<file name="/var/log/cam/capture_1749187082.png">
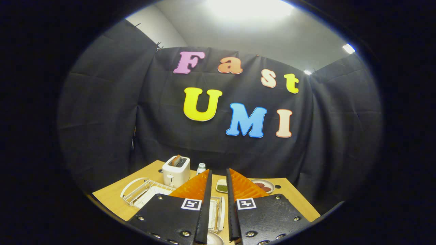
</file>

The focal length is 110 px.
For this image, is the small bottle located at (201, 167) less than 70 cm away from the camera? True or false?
true
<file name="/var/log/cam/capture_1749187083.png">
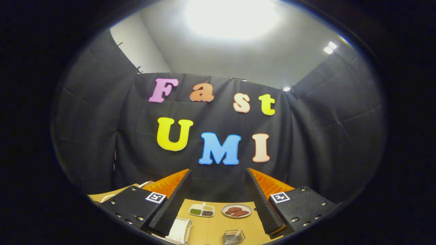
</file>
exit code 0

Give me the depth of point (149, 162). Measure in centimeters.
76.1 cm
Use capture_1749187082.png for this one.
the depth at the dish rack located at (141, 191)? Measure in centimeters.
37.4 cm
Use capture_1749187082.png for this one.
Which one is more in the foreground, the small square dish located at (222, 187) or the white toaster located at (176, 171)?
the white toaster
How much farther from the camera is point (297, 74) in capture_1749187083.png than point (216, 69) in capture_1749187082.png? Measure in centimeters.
91.9 cm
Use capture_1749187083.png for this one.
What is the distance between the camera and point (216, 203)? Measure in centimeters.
72.5 cm
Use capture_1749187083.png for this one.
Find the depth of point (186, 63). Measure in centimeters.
228.2 cm
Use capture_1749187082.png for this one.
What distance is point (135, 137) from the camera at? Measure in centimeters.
83.8 cm
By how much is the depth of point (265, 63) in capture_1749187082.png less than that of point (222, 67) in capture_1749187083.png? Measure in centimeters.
128.1 cm
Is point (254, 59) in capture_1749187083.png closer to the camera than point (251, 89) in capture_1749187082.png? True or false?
false
